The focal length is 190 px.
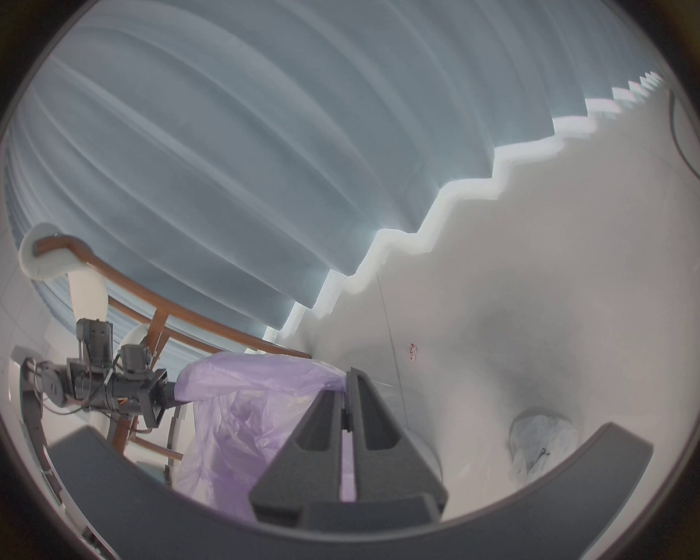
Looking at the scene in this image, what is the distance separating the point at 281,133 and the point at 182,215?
0.999ft

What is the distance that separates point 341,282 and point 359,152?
13.60 inches

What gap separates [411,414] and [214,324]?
1.404 feet

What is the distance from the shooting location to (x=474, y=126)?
10.45 inches

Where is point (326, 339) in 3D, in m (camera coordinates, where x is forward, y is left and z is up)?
(0.489, 0.058, -0.155)

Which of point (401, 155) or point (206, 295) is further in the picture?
point (206, 295)

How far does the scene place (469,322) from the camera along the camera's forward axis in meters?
0.266

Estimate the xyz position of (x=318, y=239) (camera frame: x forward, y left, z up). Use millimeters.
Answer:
(443, 71, 101)

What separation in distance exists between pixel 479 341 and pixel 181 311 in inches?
21.72

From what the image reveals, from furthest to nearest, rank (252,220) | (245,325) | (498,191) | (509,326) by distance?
1. (245,325)
2. (252,220)
3. (498,191)
4. (509,326)

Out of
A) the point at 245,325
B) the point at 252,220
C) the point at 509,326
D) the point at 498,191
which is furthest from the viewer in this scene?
the point at 245,325

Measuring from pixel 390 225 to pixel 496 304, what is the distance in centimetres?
31.0

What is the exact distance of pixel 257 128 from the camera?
11.72 inches

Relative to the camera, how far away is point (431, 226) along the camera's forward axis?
1.395ft

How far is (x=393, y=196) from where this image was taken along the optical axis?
36.5 centimetres

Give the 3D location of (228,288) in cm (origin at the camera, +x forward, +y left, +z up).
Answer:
(53.8, 38.2, -2.3)

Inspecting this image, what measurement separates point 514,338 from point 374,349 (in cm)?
25.8

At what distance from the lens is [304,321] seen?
23.50 inches

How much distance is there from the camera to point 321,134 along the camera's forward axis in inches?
11.15

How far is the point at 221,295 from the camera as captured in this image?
21.06 inches

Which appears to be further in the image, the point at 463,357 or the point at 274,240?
the point at 274,240

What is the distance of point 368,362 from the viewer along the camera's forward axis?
37.4cm

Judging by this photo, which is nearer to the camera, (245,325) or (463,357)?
(463,357)
